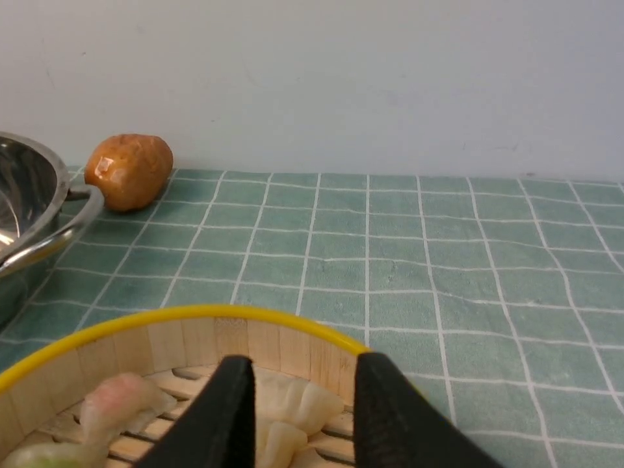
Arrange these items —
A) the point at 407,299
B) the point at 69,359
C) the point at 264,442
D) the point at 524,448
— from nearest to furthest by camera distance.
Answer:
the point at 264,442 → the point at 69,359 → the point at 524,448 → the point at 407,299

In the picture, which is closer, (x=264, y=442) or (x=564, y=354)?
(x=264, y=442)

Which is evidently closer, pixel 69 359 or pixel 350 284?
pixel 69 359

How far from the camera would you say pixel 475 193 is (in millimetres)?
568

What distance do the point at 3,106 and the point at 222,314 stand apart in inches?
16.83

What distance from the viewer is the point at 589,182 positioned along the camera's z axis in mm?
588

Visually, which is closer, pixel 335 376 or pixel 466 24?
pixel 335 376

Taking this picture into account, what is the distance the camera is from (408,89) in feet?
1.808

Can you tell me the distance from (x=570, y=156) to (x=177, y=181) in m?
0.380

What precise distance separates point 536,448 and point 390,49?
1.164 ft

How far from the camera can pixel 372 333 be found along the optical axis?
0.392 m

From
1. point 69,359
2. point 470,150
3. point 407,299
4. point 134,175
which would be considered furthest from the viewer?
point 470,150

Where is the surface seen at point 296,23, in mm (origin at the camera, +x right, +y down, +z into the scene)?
(-14, -186, 526)

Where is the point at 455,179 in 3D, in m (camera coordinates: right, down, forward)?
(0.143, -0.055, 0.596)

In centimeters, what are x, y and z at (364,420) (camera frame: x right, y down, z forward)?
(0.9, 3.4, 10.7)

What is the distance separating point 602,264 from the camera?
466 mm

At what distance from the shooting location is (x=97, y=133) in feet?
1.988

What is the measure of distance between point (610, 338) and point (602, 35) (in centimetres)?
26.7

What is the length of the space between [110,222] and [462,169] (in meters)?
0.341

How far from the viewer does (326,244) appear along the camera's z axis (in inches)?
19.27

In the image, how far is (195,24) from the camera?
1.749 ft

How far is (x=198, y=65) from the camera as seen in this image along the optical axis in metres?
0.555

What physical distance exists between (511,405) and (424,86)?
0.312 metres
